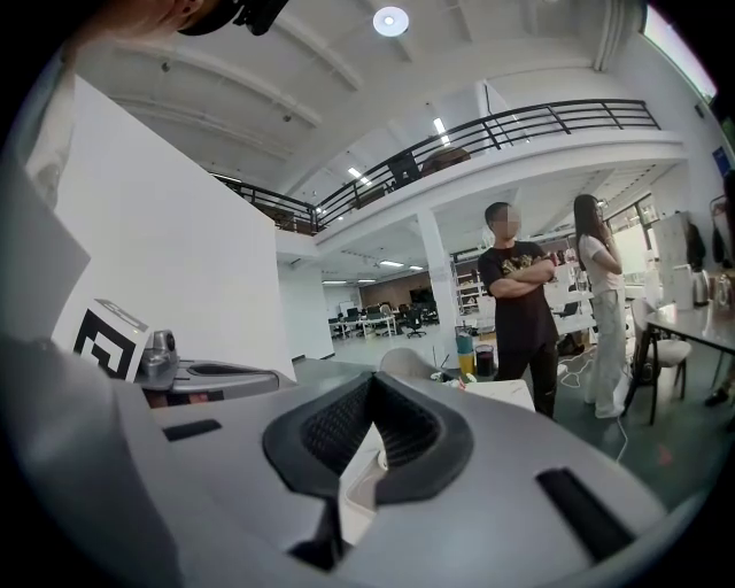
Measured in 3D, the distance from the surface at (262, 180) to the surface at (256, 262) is 6.02 metres.
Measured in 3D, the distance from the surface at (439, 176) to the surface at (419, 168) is 0.83 metres.
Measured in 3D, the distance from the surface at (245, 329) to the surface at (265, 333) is 0.16 metres.
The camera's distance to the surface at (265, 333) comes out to 1.16 metres.
